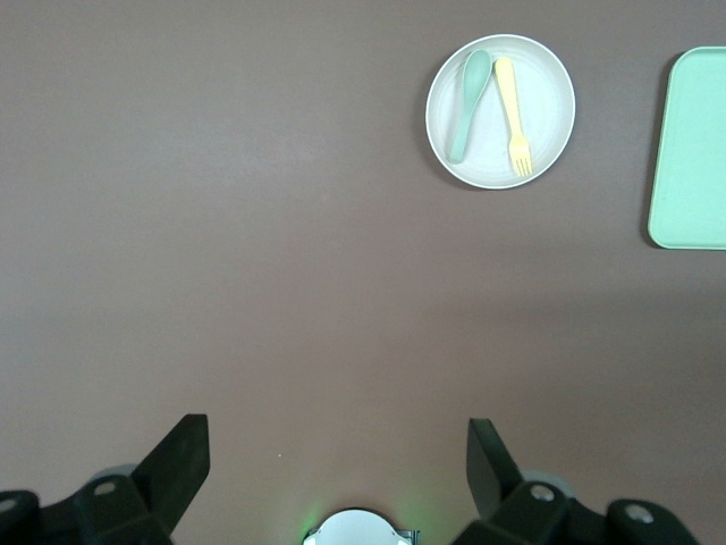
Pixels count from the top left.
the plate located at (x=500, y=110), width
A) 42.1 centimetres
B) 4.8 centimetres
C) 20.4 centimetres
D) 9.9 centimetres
C
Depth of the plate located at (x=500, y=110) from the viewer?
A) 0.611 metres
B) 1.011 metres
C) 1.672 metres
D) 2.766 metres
A
